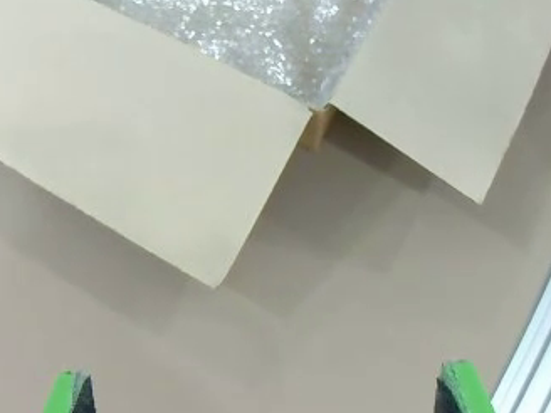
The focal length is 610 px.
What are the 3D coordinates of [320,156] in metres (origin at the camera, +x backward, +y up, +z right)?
(-0.463, 0.038, 0.034)

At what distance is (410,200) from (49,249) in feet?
0.923

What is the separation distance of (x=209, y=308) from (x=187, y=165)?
0.396 ft

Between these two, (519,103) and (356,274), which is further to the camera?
(356,274)

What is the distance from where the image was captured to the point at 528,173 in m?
0.460

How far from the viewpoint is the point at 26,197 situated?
46.0 centimetres

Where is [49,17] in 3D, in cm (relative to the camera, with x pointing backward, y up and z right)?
(-38.4, 13.0, -15.4)

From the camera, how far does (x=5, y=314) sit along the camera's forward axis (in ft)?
1.456

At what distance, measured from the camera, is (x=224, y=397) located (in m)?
0.433

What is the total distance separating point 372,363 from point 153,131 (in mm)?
228

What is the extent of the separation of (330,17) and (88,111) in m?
0.210

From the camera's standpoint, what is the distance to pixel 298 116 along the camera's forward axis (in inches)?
14.42

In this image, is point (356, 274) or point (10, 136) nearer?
point (10, 136)

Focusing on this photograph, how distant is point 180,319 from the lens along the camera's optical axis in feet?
1.452

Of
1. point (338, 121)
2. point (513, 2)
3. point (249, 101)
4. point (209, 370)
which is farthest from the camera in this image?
point (338, 121)

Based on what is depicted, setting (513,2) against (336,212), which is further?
(336,212)

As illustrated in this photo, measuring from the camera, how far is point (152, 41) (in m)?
0.375

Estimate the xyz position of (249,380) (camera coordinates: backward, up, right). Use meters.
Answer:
(-0.435, -0.128, -0.019)

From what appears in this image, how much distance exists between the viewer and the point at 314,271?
17.64 inches

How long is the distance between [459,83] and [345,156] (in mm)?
114

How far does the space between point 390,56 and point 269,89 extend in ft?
0.259

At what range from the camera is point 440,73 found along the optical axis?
37.7 centimetres

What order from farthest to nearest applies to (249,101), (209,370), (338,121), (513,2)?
(338,121), (209,370), (513,2), (249,101)
